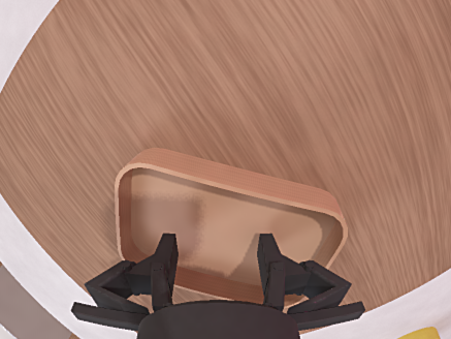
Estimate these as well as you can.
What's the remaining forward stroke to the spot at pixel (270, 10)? I'd say 14 mm.
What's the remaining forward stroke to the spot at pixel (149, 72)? I'd say 22 mm.
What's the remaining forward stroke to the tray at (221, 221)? I'd say 9 mm.
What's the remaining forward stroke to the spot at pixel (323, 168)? I'd say 6 mm.
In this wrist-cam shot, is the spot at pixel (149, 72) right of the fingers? no
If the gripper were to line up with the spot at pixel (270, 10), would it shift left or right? Right, as far as I can tell.
